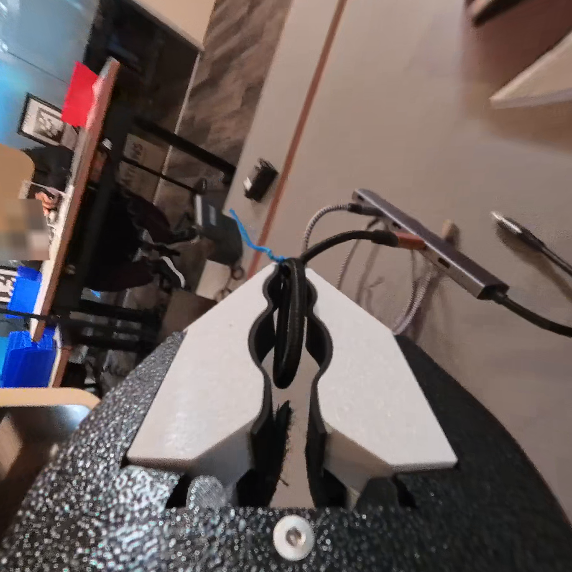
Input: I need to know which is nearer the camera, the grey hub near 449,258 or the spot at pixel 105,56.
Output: grey hub near 449,258
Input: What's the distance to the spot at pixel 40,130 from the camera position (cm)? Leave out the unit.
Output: 214.2
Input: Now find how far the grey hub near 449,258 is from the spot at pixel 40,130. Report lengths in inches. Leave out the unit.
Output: 105.7
